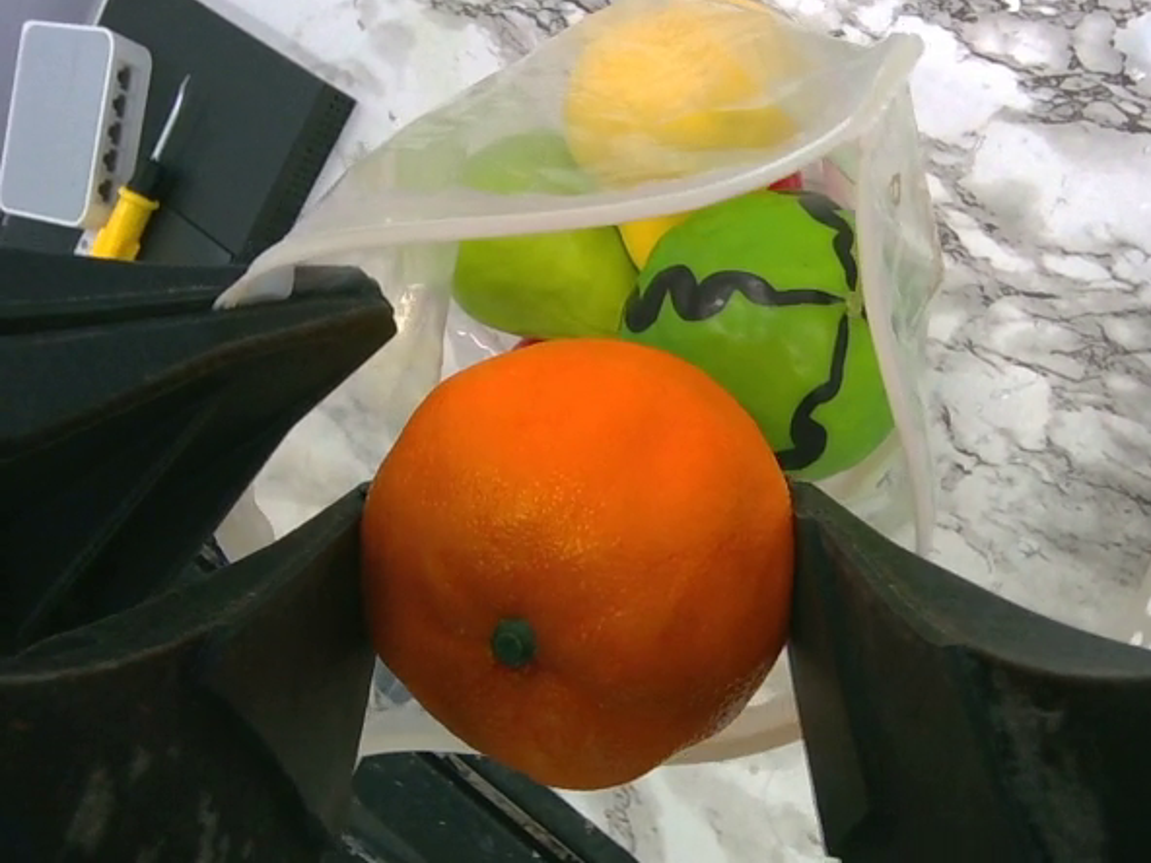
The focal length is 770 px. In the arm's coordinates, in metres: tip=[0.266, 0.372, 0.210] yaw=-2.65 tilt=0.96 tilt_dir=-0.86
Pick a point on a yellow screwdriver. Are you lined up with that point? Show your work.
Yellow screwdriver: at (119, 240)
Where the gripper would land if lowered vertically: (598, 501)
Offset right in the image ≈ -0.320 m
Offset up in the image ≈ 0.124 m
Image right, in the arm's axes = (cos(yaw), sin(yaw)) = (cos(-2.65), sin(-2.65)) = (-0.882, -0.472)
Image up, in the arm's axes = (-sin(yaw), cos(yaw)) = (0.472, -0.882)
Move = offset right × image right + offset up × image up = -0.320 × (-0.882, -0.472) + 0.124 × (0.472, -0.882) = (0.341, 0.042) m
New position = tip + move = (0.266, 0.372) + (0.341, 0.042) = (0.607, 0.414) m
Length of the move = √(0.341² + 0.042²) = 0.344 m
Lined up (within 0.02 m)? 0.344 ≥ 0.02, so no
